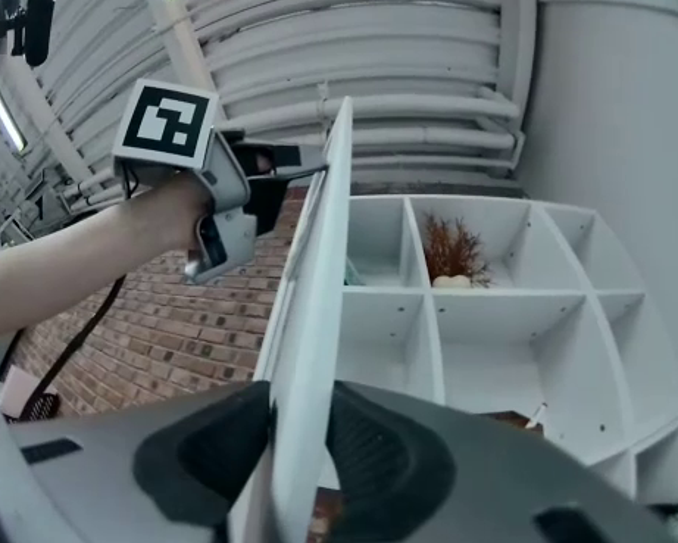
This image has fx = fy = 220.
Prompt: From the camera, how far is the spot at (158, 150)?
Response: Depth: 10.1 cm.

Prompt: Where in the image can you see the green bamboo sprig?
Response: This image doesn't seem to have a green bamboo sprig in it.

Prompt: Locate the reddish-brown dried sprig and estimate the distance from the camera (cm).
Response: (456, 243), 54.4 cm

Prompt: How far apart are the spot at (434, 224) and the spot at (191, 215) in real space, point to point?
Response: Close to 57.5 cm.

